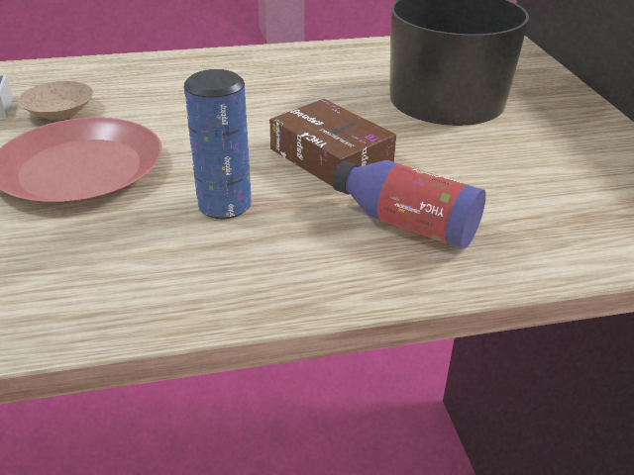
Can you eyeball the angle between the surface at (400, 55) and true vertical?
3°

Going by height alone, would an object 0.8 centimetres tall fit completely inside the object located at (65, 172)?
yes

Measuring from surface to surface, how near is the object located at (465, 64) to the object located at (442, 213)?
17.8 centimetres

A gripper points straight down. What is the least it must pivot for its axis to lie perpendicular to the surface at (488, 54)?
87°

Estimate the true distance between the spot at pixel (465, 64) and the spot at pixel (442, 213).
25.1 centimetres

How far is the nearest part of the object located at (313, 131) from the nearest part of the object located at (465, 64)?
9.9 centimetres

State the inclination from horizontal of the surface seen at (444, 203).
44°

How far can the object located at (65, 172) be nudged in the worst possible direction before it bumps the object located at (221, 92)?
6.1 centimetres

